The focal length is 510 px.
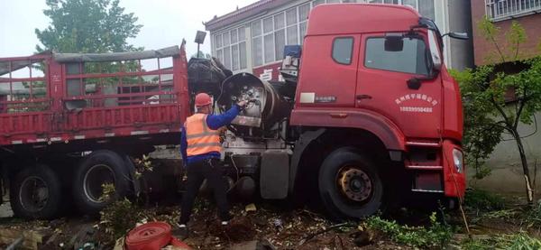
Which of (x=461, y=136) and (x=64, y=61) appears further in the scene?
(x=64, y=61)

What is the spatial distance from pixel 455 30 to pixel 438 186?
7886mm

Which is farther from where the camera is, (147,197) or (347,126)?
(147,197)

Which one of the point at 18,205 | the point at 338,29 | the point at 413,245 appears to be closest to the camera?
the point at 413,245

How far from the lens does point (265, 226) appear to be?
6.30 metres

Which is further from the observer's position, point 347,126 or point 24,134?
point 24,134

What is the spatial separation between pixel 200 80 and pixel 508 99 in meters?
4.72

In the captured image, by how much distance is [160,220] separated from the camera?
6832 mm

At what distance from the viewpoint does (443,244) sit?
5309 millimetres

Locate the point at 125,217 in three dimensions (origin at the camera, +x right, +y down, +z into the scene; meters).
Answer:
(-1.75, 1.11, 6.20)

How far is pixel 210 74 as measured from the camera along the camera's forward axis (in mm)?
7629

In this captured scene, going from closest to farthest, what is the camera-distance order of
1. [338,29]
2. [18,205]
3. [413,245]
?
[413,245] → [338,29] → [18,205]

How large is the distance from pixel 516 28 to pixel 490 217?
2.96 m

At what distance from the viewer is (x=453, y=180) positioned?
5.68m

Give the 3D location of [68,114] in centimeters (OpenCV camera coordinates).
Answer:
(-291, -16, 741)

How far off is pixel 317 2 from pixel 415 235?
10726mm

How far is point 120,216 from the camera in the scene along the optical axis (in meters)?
6.18

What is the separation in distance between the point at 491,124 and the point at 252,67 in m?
10.4

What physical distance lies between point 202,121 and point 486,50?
8.07m

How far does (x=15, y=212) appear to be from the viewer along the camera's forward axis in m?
7.89

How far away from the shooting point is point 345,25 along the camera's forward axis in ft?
21.3

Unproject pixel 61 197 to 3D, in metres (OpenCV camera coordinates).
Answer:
(-3.12, 1.08, 7.68)

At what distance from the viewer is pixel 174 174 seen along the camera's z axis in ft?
24.5
